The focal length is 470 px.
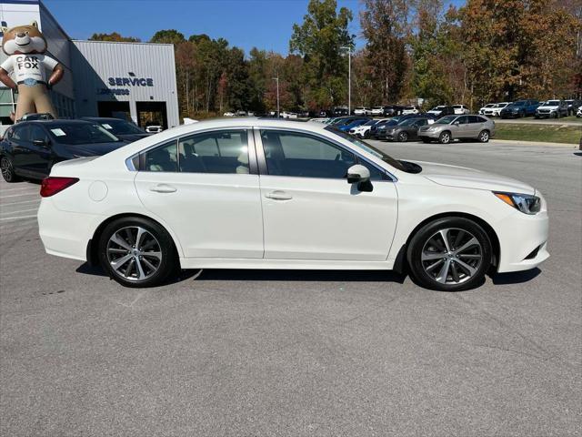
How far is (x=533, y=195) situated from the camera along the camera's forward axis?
4.46m

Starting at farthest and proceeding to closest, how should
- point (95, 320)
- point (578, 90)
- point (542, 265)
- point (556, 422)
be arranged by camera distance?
point (578, 90), point (542, 265), point (95, 320), point (556, 422)

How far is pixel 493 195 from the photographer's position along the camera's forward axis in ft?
14.1

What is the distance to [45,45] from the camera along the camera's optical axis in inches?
958

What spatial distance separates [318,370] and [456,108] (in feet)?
174

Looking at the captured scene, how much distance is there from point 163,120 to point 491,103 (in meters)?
37.0

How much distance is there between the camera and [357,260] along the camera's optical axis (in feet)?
14.3

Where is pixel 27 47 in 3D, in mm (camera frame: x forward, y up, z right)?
(23109, 8318, -12843)

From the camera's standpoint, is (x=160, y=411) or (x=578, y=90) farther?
(x=578, y=90)

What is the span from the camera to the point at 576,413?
268 centimetres

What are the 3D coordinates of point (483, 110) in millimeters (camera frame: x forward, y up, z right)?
(51312, 11673, 20834)

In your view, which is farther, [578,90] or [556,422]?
[578,90]

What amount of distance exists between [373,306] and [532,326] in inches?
49.3

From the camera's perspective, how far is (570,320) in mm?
3826

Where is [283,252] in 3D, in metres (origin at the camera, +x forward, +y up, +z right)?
(4.38, -0.32, -0.07)

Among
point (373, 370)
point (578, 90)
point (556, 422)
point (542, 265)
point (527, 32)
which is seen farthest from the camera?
point (578, 90)

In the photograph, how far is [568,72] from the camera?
2783 inches

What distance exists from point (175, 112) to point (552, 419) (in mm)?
43858

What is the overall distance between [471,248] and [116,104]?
43766mm

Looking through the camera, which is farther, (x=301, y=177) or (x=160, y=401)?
(x=301, y=177)

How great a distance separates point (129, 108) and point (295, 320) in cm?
4304

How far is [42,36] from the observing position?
24469 mm

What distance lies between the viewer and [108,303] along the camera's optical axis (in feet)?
13.9
